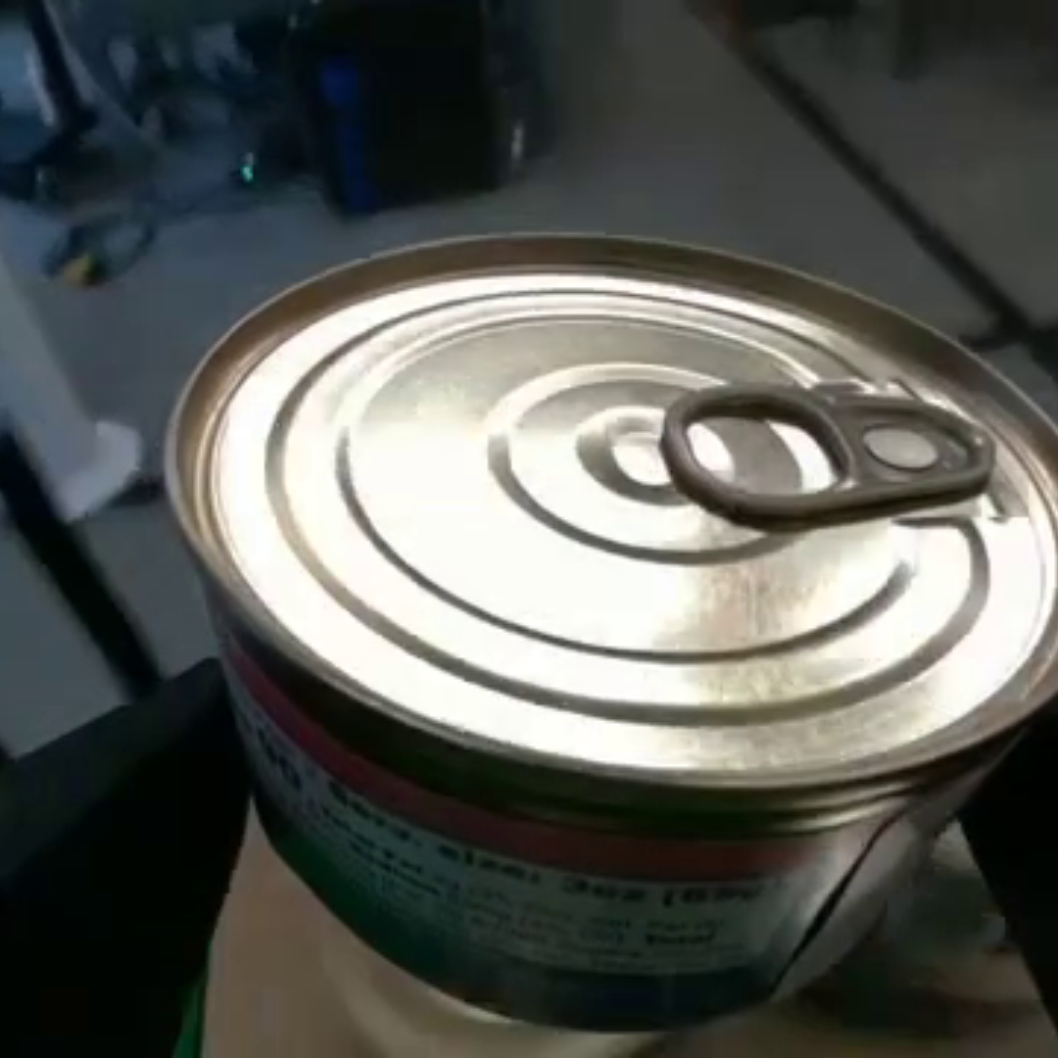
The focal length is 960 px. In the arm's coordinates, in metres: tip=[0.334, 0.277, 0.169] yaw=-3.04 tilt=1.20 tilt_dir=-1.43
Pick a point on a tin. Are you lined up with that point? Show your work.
Tin: at (645, 633)
Going straight down, the gripper lands at: (606, 702)
Offset right in the image ≈ 0.003 m
Offset up in the image ≈ -0.017 m, ignoring height (the point only appears above the landing spot because of the viewpoint)
Image right, in the arm's axes = (cos(yaw), sin(yaw)) = (cos(-3.04), sin(-3.04)) = (-0.995, -0.101)
Image up, in the arm's axes = (-sin(yaw), cos(yaw)) = (0.101, -0.995)
Move = offset right × image right + offset up × image up = 0.003 × (-0.995, -0.101) + (-0.017) × (0.101, -0.995) = (-0.005, 0.017) m
Target = tip + move = (0.334, 0.277) + (-0.005, 0.017) = (0.329, 0.294) m
Distance to move = √((-0.005)² + 0.017²) = 0.018 m
Lined up (within 0.02 m)? 0.018 < 0.02, so yes
